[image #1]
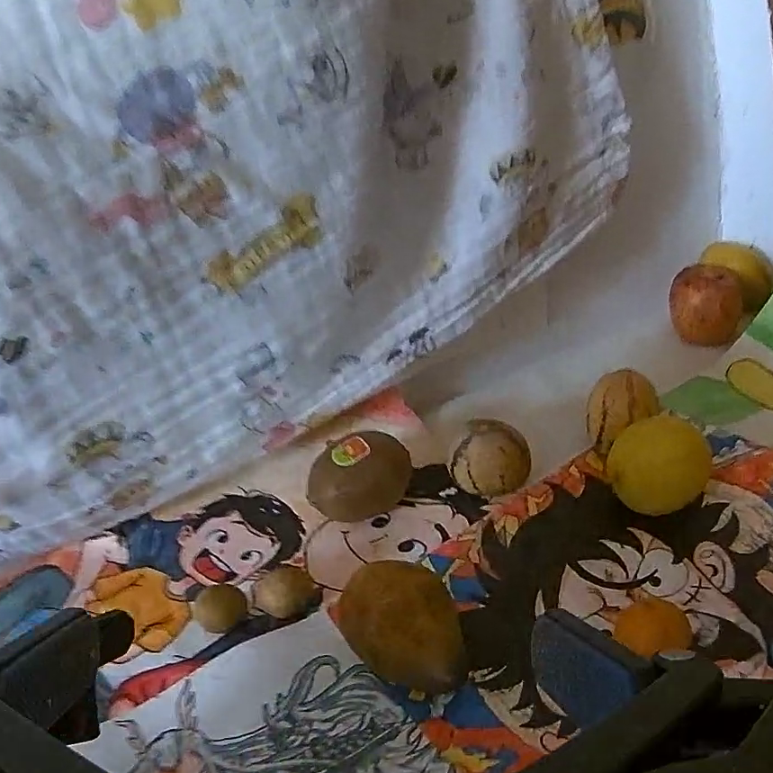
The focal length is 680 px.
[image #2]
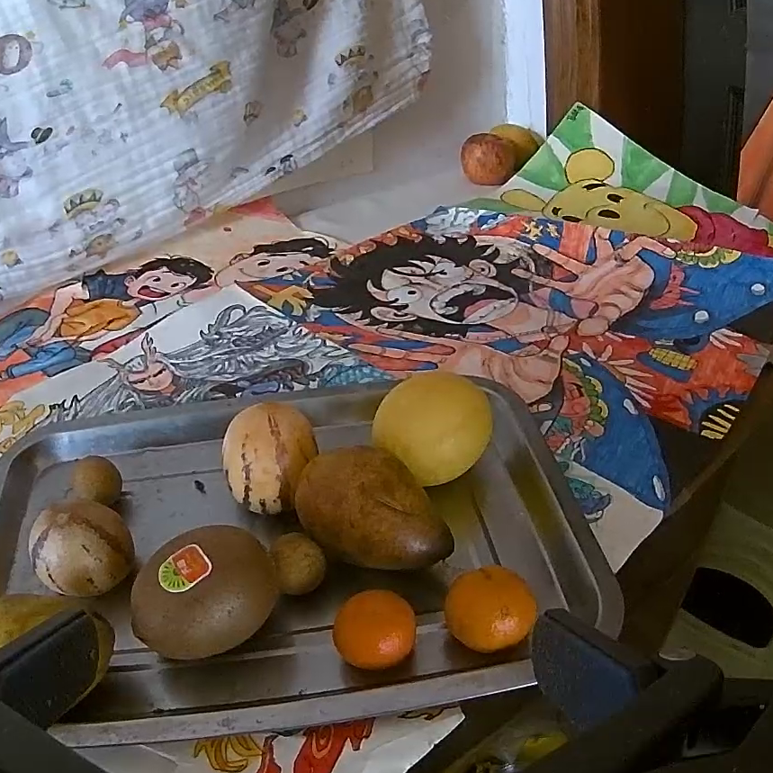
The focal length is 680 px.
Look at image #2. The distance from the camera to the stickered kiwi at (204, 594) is twenty-six centimetres.
